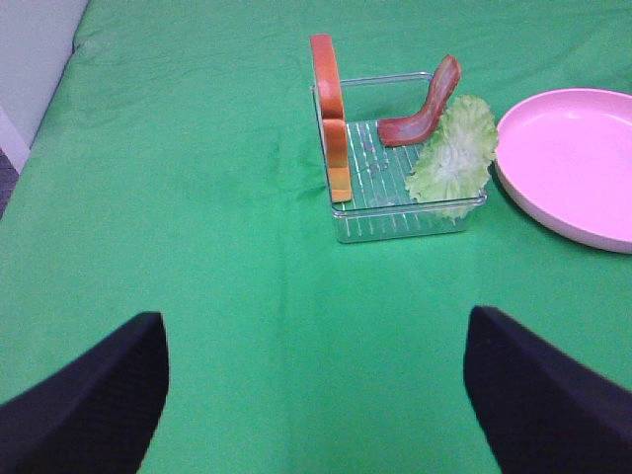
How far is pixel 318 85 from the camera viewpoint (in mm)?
404

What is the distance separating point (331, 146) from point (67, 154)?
0.307 m

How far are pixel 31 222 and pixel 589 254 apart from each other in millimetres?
517

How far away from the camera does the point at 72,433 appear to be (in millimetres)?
76

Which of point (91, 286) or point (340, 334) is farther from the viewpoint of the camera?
point (91, 286)

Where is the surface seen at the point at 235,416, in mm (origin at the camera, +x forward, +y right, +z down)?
(351, -56, 144)

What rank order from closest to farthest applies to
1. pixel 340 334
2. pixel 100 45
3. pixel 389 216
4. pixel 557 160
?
pixel 340 334 < pixel 389 216 < pixel 557 160 < pixel 100 45

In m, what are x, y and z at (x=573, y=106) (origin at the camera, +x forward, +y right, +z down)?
(0.532, 0.280, -0.118)

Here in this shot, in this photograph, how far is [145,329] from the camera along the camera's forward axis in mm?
105

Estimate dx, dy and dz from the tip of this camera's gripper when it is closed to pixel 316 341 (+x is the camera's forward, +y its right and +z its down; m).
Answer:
(0.264, 0.002, 0.068)

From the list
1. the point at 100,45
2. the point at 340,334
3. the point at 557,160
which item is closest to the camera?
the point at 340,334

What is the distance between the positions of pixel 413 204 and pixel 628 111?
0.947ft

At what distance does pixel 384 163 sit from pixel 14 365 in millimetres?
375

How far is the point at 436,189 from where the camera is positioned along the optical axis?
0.471m

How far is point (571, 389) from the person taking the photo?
0.081m

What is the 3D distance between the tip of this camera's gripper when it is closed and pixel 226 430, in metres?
0.261

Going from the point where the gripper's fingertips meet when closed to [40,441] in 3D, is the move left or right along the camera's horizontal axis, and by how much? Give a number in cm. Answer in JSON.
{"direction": "left", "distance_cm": 3.7}

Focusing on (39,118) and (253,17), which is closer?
(39,118)

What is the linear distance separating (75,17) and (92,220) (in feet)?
1.258

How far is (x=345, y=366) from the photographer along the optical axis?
1.219ft

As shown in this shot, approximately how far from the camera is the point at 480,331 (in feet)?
0.363

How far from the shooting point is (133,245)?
45.3 centimetres

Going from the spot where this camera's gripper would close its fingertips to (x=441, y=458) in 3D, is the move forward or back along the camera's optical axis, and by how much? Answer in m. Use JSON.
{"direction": "forward", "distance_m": 0.208}

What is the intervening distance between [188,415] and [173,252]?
5.90 inches

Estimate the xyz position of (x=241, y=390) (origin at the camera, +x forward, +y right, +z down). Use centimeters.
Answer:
(36.2, -5.4, 13.0)

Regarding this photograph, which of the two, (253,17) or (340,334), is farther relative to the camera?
(253,17)

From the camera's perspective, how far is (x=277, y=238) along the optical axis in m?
0.453
